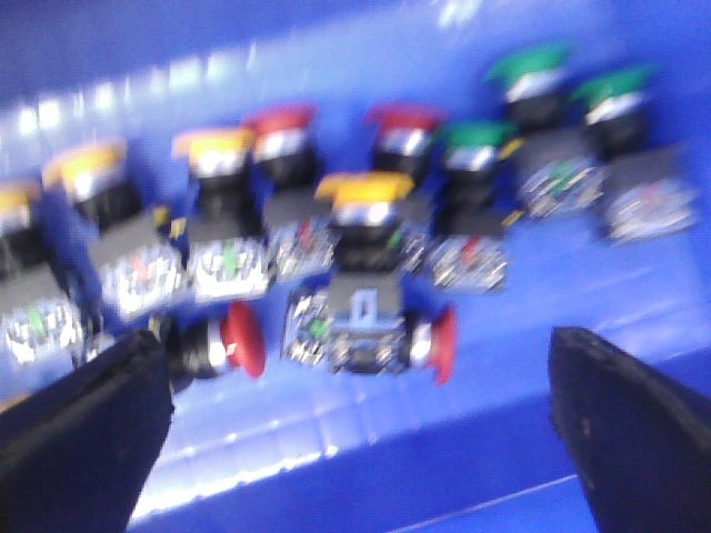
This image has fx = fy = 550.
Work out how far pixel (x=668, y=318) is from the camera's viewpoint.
270 millimeters
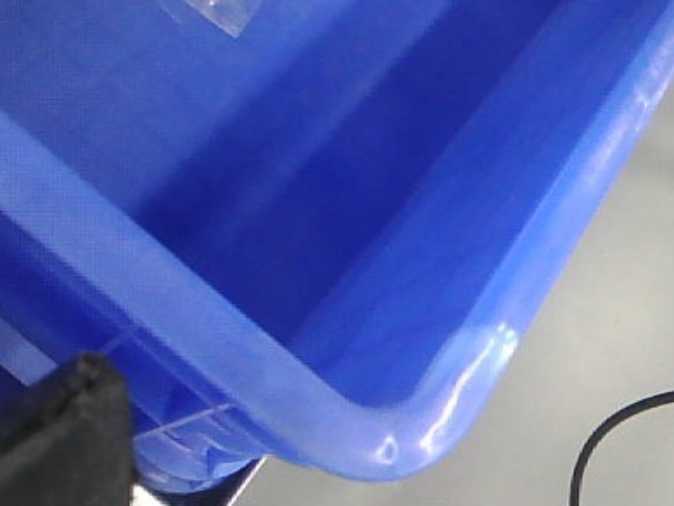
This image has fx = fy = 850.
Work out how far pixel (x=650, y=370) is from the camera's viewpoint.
1233 millimeters
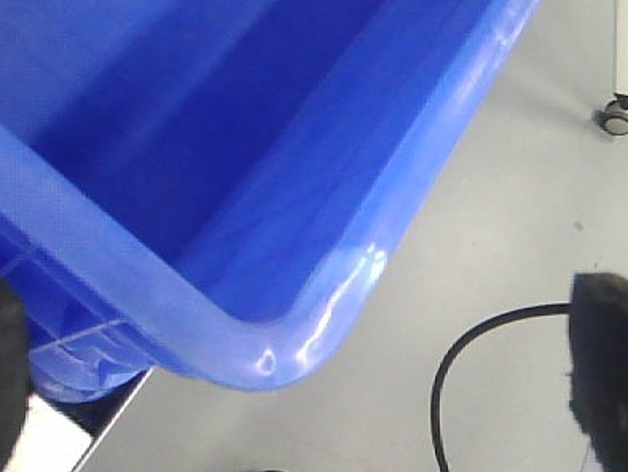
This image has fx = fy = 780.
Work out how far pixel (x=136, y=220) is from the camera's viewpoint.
332 millimeters
